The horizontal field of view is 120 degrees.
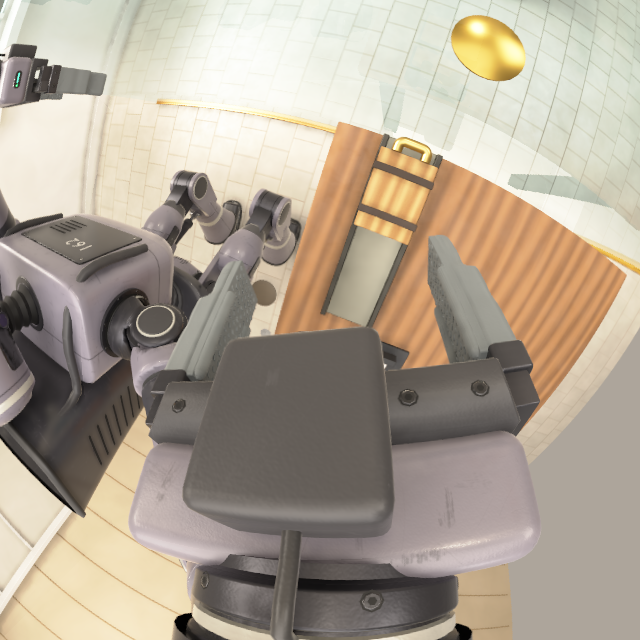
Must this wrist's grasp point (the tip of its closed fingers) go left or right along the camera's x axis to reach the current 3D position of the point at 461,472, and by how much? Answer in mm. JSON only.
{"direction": "right", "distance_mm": 19}

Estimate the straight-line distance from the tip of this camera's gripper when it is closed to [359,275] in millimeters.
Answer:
390

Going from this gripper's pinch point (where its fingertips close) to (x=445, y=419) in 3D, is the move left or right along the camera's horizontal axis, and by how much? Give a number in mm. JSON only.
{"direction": "right", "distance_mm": 19}

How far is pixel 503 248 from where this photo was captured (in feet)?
1.525

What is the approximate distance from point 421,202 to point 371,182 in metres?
0.080

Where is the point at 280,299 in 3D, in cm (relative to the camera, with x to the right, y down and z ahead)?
(-19.4, -10.1, 149.3)

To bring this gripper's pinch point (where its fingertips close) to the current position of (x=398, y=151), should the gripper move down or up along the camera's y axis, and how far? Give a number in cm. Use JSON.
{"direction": "up", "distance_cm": 21.6}

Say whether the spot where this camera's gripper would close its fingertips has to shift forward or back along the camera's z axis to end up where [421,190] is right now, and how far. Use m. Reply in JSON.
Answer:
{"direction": "forward", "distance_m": 0.251}

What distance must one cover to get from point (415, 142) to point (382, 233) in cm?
14.9

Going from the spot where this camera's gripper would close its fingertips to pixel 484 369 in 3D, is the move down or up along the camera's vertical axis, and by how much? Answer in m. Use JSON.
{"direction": "down", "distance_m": 0.039}

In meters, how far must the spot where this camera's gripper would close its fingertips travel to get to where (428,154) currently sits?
0.334

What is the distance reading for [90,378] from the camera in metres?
0.376

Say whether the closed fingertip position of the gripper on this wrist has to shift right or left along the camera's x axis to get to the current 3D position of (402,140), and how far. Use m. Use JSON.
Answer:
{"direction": "right", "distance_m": 0.108}

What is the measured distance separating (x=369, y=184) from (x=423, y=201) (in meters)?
0.085

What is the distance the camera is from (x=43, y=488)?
859 millimetres

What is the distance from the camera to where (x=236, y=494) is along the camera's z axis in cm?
3.6

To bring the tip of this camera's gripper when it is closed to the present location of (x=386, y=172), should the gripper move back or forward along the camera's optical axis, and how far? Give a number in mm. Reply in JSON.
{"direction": "forward", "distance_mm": 251}

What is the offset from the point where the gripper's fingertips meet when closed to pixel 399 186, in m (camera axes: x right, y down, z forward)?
(0.109, -0.171, 0.256)

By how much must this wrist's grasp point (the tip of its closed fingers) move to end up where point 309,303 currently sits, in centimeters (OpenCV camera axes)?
(-2.9, -0.6, 44.2)

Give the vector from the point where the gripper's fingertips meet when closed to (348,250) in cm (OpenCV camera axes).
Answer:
(4.0, -9.1, 35.2)
